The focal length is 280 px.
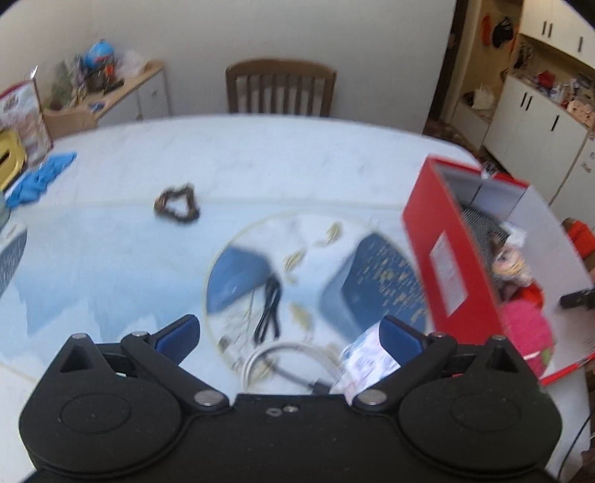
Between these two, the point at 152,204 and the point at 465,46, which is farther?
the point at 465,46

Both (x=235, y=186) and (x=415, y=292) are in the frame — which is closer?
(x=415, y=292)

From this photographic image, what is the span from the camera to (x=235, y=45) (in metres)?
0.892

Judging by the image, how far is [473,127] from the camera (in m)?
2.112

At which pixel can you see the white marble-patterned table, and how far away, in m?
(260, 156), 0.454 m

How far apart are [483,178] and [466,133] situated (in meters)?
2.736

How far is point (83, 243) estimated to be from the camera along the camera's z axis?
309 millimetres

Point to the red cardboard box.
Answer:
[451, 260]

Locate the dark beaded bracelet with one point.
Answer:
(177, 204)

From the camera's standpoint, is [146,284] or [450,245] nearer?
[450,245]

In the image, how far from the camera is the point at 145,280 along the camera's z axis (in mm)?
284

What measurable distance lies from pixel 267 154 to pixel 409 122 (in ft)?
3.624

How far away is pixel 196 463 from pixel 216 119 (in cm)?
63.1

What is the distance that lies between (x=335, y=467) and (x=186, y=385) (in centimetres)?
4.3

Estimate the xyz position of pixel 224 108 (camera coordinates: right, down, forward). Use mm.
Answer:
(-317, -673, 1132)

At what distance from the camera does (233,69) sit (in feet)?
2.936

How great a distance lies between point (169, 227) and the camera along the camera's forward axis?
338 mm

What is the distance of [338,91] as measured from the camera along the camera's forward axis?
109.0 cm

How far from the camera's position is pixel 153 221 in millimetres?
343

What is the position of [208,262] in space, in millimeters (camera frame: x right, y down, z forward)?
(-96, 10, 306)
